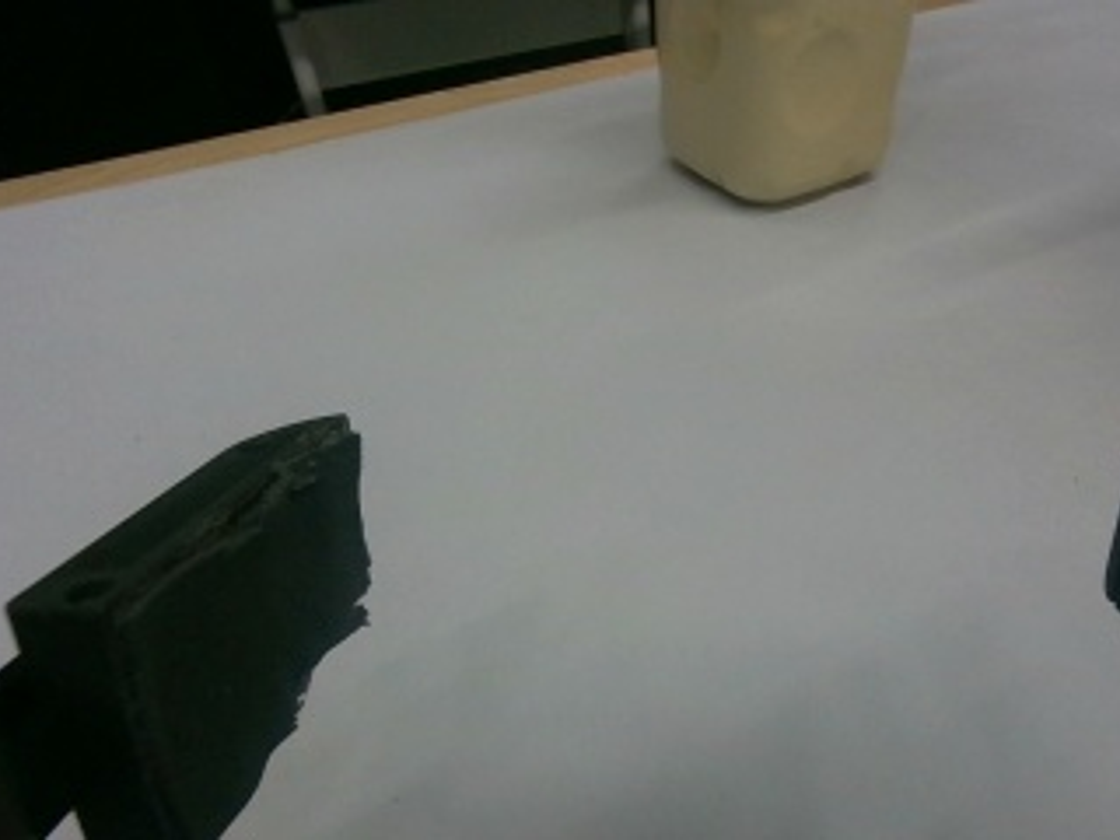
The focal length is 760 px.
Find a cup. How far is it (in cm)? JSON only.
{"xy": [782, 89], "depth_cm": 28.1}
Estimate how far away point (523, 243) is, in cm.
30.2
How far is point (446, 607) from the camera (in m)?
0.18
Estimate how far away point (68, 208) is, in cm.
33.3
